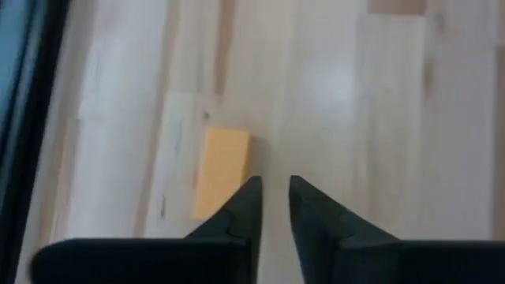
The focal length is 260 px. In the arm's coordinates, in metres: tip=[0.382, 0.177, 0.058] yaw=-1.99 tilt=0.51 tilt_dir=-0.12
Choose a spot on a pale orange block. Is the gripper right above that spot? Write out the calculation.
Pale orange block: at (225, 157)
Where the gripper would land: (285, 184)
Gap right in the image ≈ -0.040 m
Gap up in the image ≈ 0.018 m
Image right, in the arm's axes = (cos(yaw), sin(yaw)) = (cos(-1.99), sin(-1.99)) = (-0.407, -0.913)
Image up, in the arm's axes = (-sin(yaw), cos(yaw)) = (0.913, -0.407)
Move = gap right × image right + gap up × image up = -0.040 × (-0.407, -0.913) + 0.018 × (0.913, -0.407) = (0.033, 0.029) m
Goal = tip + move = (0.382, 0.177) + (0.033, 0.029) = (0.415, 0.206) m
Length of the move = √(0.033² + 0.029²) = 0.044 m
Lined up (within 0.02 m)? 0.044 ≥ 0.02, so no
